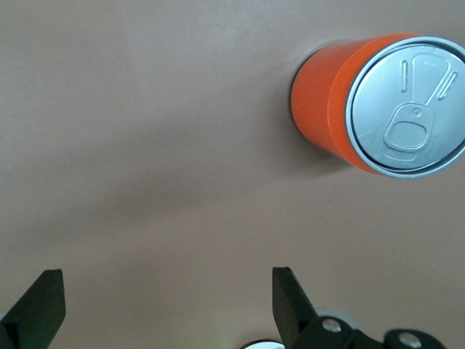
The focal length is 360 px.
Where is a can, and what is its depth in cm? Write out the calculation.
Position in the image: (390, 103)
Edges: (387, 36), (387, 174)
Size in pixels = 174 − 36 = 138 px
Physical size ≈ 16.4 cm
Distance from the camera = focal length × physical size / size in pixels = 360 × 16.4 / 138 = 42.8 cm
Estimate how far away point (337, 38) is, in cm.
58.5
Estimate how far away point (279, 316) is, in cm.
13.6
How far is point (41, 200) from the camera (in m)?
0.64
